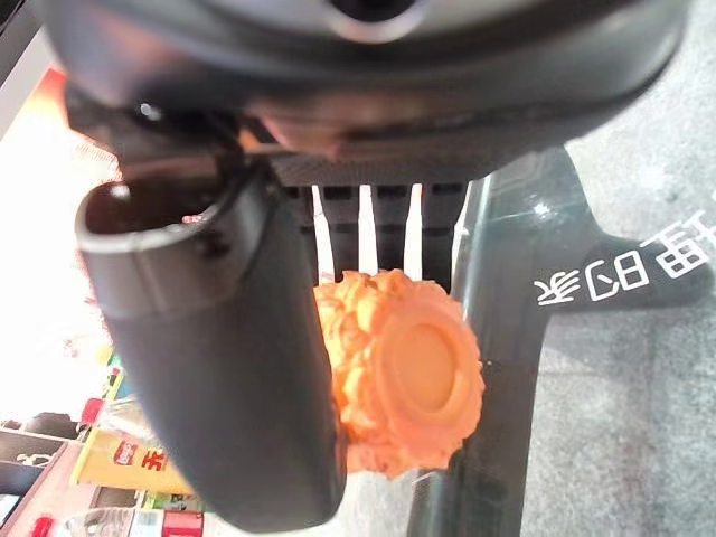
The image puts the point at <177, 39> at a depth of 5.1 centimeters.
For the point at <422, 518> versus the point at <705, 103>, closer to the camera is the point at <705, 103>.
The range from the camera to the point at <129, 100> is 5.0 centimeters.
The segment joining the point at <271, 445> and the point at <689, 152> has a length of 21.8 centimeters.
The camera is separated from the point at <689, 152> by 15.9 centimeters.
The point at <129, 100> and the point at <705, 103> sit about 24.1 centimeters from each other.
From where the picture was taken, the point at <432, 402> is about 10.7 centimeters away.
